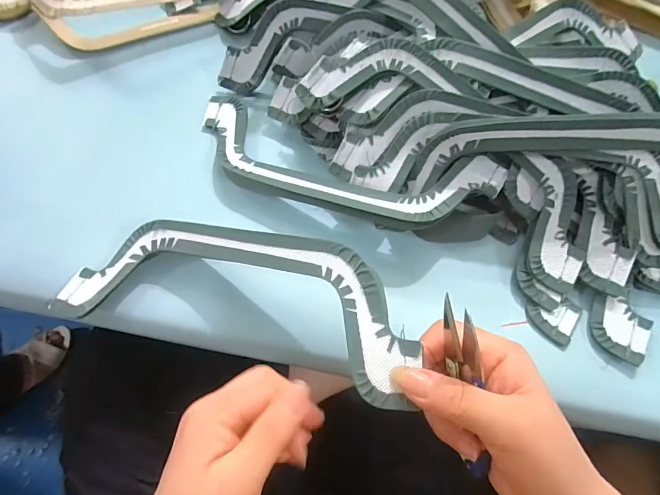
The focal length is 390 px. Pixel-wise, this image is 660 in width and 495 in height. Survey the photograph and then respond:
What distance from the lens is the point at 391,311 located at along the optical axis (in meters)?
0.313

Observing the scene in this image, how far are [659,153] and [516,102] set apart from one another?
0.350 feet

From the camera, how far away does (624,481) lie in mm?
380

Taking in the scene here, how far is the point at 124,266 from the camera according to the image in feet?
0.963

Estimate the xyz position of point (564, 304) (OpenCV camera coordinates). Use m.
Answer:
(0.182, 0.044, 0.306)

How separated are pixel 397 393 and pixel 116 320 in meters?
0.212

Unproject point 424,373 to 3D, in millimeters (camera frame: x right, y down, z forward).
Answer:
(51, 67, 210)

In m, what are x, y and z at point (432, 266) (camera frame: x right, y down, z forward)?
(0.085, 0.015, 0.325)

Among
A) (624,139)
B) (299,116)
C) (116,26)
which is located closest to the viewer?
(624,139)

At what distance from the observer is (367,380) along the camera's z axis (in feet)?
0.694

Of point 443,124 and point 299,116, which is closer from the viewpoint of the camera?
point 443,124

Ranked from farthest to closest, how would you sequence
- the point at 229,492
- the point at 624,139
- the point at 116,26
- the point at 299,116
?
1. the point at 116,26
2. the point at 299,116
3. the point at 624,139
4. the point at 229,492

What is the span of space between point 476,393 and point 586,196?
0.211 metres

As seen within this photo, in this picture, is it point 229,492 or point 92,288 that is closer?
point 229,492

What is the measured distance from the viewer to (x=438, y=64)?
0.302m

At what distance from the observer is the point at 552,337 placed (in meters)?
0.299

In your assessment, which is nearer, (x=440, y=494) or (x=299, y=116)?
(x=299, y=116)

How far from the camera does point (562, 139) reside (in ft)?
0.977

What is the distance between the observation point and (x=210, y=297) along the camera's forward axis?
0.303 metres

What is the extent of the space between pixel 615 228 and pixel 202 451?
12.98 inches

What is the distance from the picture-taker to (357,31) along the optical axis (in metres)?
0.341

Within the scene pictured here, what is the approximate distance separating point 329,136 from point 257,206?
8.9 centimetres

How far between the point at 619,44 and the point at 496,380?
34.0 cm
